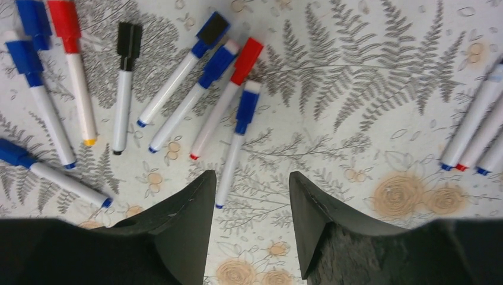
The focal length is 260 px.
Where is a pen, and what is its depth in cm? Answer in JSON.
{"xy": [212, 32], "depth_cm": 17.6}
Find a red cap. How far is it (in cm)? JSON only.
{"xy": [252, 48], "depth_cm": 17.7}
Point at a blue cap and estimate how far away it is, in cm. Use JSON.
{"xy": [35, 18], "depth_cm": 18.1}
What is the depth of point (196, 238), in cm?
10.1
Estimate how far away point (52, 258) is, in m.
0.03
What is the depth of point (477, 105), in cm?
18.8
